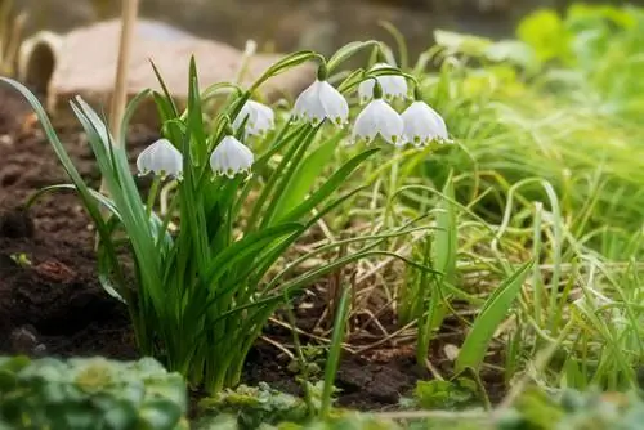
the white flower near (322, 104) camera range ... 27.1 inches
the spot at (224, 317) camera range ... 28.6 inches
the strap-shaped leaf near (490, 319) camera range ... 30.1 inches
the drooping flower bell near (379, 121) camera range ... 27.4 inches
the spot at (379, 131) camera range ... 27.6 inches
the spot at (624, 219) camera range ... 40.7 inches
